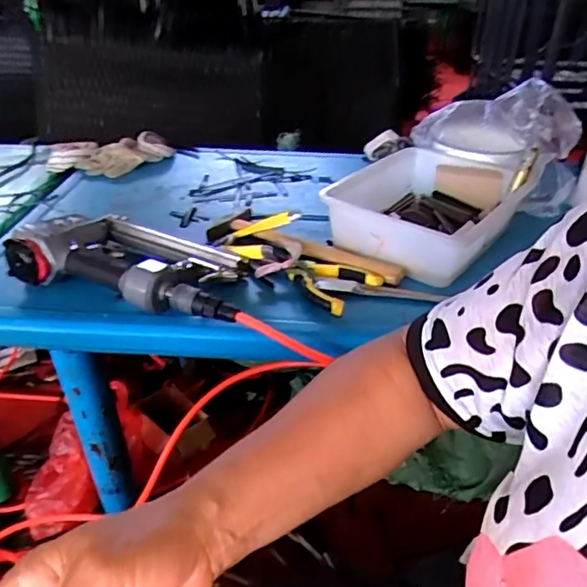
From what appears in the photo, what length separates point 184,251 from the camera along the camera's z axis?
0.651 m

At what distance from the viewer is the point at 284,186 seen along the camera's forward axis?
911 millimetres

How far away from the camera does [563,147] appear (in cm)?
81.6

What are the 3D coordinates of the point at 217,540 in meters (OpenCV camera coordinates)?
(-0.037, 0.122, 0.263)

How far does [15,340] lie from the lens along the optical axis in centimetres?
58.0

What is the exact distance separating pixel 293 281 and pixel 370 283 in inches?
3.59

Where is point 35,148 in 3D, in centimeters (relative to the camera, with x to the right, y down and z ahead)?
(-54.1, -30.5, 111.6)

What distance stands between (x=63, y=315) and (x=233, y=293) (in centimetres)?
18.7

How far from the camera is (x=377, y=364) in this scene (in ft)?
1.140

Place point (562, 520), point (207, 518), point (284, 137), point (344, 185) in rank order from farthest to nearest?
point (284, 137) > point (344, 185) > point (207, 518) > point (562, 520)

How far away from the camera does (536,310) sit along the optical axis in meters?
0.260

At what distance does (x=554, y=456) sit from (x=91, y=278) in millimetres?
499

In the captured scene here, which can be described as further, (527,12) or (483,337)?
(527,12)

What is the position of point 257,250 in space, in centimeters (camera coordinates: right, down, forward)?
(-4.3, -5.1, 62.9)

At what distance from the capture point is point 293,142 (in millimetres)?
1272

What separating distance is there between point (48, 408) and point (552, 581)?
1.209 meters

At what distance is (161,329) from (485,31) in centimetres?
188.2

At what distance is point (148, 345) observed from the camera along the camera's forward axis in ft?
1.857

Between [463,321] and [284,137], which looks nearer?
[463,321]

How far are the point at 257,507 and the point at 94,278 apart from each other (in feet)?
1.289

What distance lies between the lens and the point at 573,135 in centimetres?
81.9

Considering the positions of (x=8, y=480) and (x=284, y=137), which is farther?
(x=284, y=137)

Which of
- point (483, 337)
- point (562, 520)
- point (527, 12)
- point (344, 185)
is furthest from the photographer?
point (527, 12)
